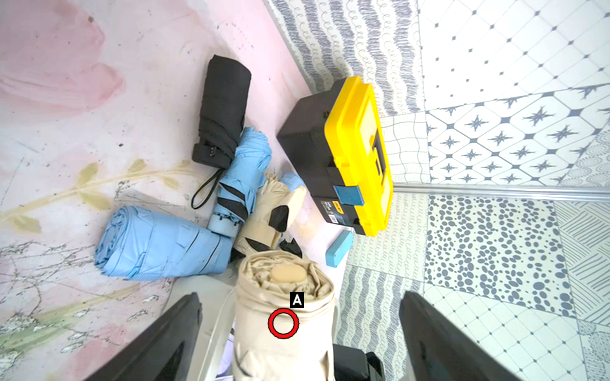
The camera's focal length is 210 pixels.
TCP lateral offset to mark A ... 0.9 cm to the left.
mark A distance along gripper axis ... 1.0 cm.
